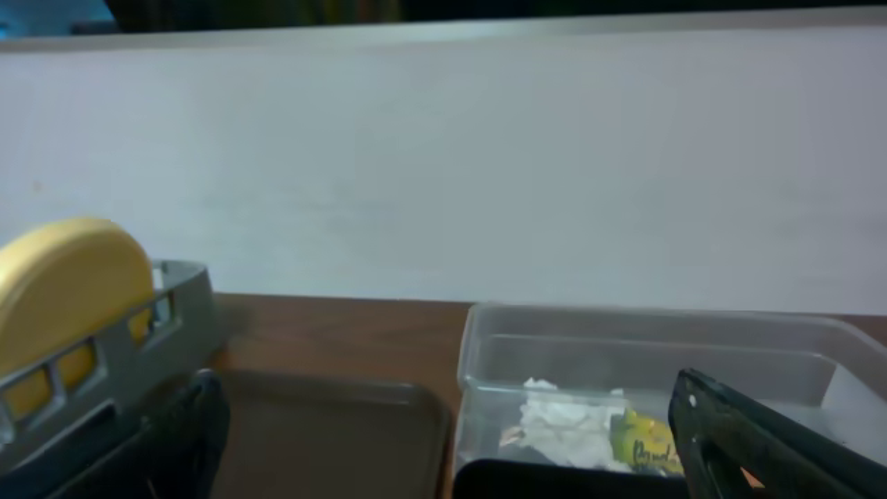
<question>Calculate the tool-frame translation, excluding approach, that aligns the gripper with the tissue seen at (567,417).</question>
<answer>In gripper coordinates, pointing the fingers straight at the tissue seen at (567,417) calls for a shift of 105 mm to the right and 212 mm down.</answer>
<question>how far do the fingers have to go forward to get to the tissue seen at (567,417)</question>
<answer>Along the tool axis, the tissue seen at (567,417) sits beyond the tool tip by 209 mm.</answer>
